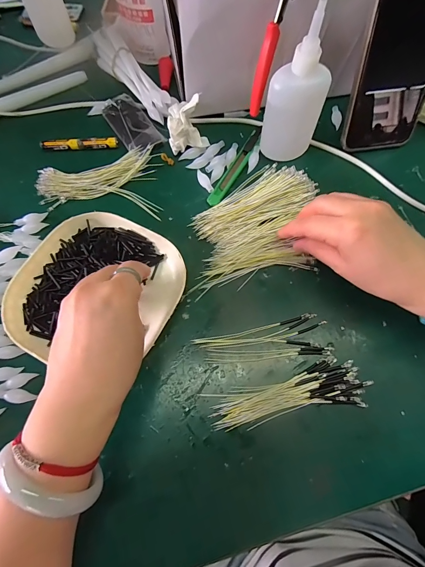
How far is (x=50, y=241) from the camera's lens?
28.6 centimetres

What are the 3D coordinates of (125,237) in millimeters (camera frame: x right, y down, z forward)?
(-84, -45, 291)

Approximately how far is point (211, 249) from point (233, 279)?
0.04 meters

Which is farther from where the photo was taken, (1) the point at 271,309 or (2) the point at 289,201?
(2) the point at 289,201

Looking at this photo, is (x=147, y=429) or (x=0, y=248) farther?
(x=0, y=248)

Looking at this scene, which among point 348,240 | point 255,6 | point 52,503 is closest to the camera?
point 52,503

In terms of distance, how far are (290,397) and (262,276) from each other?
11.0 cm

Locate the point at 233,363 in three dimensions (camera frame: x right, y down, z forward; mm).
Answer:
(18, 69, 259)

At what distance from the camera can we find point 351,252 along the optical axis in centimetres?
22.7

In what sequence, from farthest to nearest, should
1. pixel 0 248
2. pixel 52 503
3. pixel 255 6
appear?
pixel 0 248, pixel 255 6, pixel 52 503

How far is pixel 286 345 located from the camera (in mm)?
264

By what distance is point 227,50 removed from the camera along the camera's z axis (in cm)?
29.0

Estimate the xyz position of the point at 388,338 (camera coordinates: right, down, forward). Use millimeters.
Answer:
(154, 49, 265)

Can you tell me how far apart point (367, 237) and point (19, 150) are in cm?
38.0

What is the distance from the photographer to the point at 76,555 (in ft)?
0.67

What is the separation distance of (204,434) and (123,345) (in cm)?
10.3

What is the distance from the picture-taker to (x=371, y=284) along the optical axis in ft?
0.78

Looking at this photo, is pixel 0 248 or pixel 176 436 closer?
pixel 176 436

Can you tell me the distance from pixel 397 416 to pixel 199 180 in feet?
0.94

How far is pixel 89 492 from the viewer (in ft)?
0.64

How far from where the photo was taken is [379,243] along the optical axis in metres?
0.22

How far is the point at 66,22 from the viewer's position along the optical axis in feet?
1.30

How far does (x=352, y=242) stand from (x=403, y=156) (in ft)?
0.64
